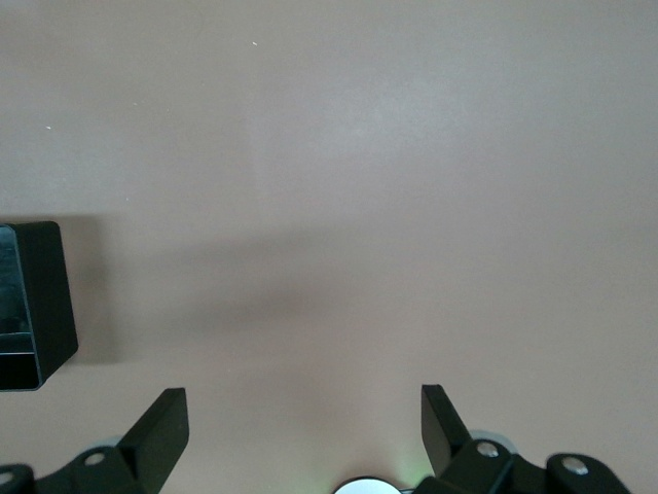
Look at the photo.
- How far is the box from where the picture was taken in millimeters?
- approximately 558 mm
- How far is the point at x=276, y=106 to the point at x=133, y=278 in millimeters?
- approximately 351 mm
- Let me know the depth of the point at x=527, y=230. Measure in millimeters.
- approximately 612 mm
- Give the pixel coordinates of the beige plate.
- I can't spot any beige plate.
